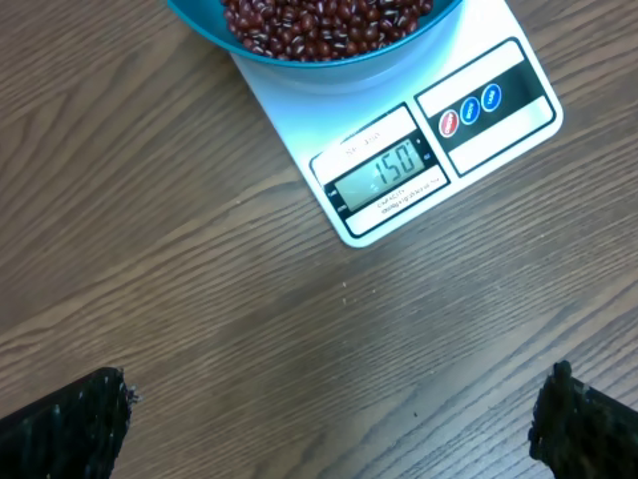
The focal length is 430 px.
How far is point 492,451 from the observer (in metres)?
0.273

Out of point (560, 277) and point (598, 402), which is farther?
point (560, 277)

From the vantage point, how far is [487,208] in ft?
0.881

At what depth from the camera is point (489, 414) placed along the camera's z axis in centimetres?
27.3

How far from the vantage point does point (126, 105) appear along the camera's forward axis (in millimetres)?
293

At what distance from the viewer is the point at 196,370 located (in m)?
0.293

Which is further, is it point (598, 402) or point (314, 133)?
point (314, 133)

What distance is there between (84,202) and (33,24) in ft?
0.410

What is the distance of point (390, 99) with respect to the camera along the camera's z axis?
251 millimetres

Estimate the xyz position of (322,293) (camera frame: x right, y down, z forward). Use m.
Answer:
(0.002, 0.035, 0.282)

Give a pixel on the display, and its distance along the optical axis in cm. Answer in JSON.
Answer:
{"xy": [387, 169], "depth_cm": 25.9}

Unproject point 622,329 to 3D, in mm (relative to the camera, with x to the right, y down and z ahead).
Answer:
(192, 57, 262)

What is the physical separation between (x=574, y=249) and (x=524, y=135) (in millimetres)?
80

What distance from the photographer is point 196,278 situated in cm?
29.1

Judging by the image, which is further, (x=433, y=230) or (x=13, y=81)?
(x=13, y=81)

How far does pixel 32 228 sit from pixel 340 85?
0.230 metres

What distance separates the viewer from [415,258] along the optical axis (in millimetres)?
275

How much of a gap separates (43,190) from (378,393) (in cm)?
26.4
